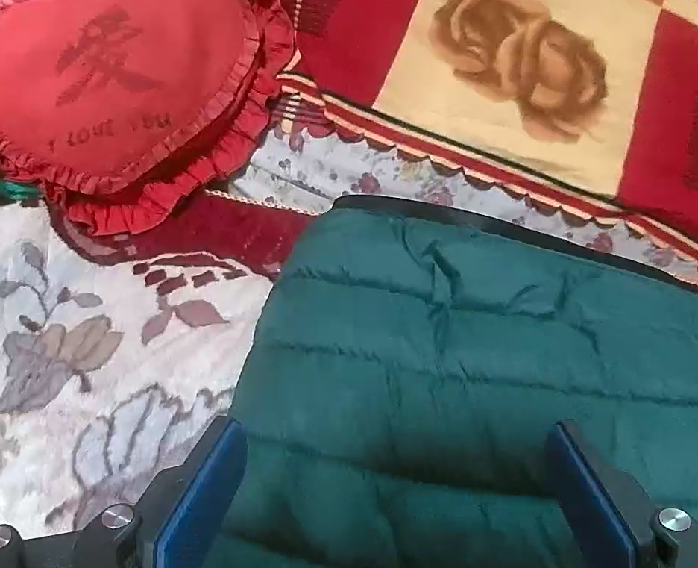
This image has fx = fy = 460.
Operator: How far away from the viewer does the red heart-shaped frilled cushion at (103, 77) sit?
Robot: 40.7 centimeters
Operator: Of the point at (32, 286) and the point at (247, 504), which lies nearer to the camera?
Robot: the point at (247, 504)
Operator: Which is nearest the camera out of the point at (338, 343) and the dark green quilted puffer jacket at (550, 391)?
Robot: the dark green quilted puffer jacket at (550, 391)
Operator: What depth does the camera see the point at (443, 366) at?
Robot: 18.0 centimeters
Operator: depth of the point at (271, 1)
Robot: 49.6 centimeters
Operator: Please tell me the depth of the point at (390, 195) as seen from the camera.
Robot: 48.5 centimeters
